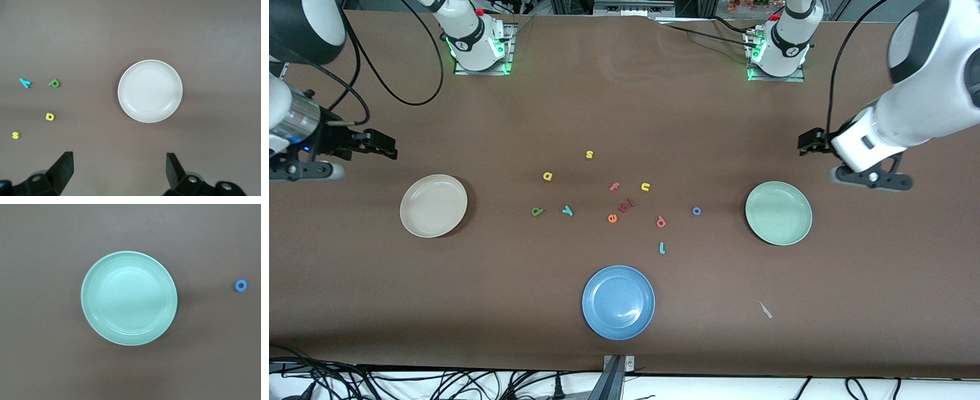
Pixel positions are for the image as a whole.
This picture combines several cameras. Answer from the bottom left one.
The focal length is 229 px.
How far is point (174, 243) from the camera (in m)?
0.462
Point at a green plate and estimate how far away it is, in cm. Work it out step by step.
Pixel: (130, 298)
Endpoints: (80, 298), (177, 298)
Span in the image = 177 - 80 = 97 px
Real span ~ 19.8 cm
Depth = focal length * real span / span in the image = 229 * 19.8 / 97 = 46.7 cm
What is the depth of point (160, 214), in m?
0.445
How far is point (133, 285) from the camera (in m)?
0.480
